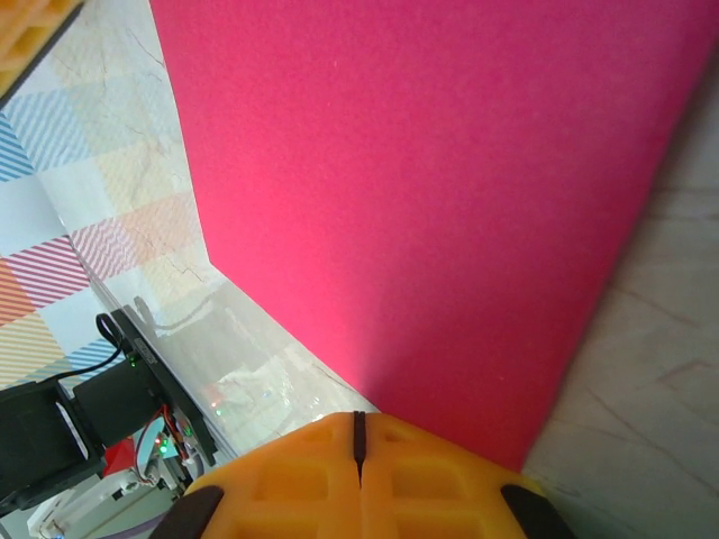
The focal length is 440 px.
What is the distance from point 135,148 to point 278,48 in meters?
0.102

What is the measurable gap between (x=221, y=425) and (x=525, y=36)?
11.37 inches

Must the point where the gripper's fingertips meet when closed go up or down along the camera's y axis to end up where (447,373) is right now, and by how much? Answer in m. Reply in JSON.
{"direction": "up", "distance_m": 0.020}

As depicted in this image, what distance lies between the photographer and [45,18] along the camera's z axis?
0.236 ft

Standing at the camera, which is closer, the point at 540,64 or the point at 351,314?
the point at 540,64

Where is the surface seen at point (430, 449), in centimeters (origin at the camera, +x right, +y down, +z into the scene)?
(1.3, 3.0, 7.3)

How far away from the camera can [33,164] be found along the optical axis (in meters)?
0.470

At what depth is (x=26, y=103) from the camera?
0.972ft

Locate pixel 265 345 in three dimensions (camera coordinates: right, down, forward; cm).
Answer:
(-2.6, 2.2, 13.1)

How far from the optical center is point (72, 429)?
13.47 inches

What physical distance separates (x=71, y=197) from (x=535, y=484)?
1.272 ft

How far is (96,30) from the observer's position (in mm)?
120

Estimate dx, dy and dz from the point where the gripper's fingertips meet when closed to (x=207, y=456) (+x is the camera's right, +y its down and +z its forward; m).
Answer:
(-0.122, 0.117, 0.268)

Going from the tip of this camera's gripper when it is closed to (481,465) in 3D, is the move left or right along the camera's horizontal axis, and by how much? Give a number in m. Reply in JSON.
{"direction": "right", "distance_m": 0.018}

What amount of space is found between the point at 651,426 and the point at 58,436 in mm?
402

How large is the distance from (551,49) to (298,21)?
3.4 cm

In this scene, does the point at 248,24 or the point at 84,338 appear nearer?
the point at 248,24

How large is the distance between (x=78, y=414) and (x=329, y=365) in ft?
1.124

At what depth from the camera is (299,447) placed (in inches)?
2.94

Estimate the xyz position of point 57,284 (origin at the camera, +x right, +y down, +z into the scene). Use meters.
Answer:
(-0.415, 0.019, 0.612)

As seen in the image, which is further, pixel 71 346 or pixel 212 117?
pixel 71 346

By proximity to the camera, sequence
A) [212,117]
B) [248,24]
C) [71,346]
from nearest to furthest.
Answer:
[248,24], [212,117], [71,346]

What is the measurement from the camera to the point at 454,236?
5.3 cm

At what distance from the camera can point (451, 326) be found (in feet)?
0.201

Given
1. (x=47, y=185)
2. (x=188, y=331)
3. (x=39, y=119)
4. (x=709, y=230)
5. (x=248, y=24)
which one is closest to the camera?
(x=709, y=230)

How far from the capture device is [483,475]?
0.065m

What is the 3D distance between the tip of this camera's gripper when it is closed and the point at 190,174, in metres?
0.078
